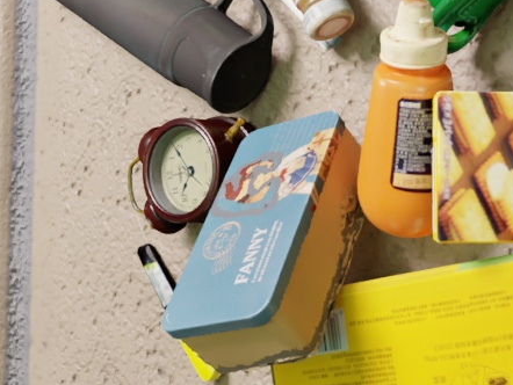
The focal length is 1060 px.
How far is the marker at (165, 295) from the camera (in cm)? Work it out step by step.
Edge pixels: (144, 244), (213, 382)
Actual span parallel to the image plane ≈ 11.6 cm
Apparent span = √((213 - 144)² + (382 - 244)²) = 154 px
Depth = focal length × actual span / apparent span = 1060 × 11.6 / 154 = 79.8 cm
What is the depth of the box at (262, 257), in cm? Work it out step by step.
Edge pixels: (335, 113), (219, 370)
Actual span parallel to the image plane ≈ 17.9 cm
Apparent span = √((335 - 219)² + (370 - 113)²) = 282 px
Depth = focal length × actual span / apparent span = 1060 × 17.9 / 282 = 67.3 cm
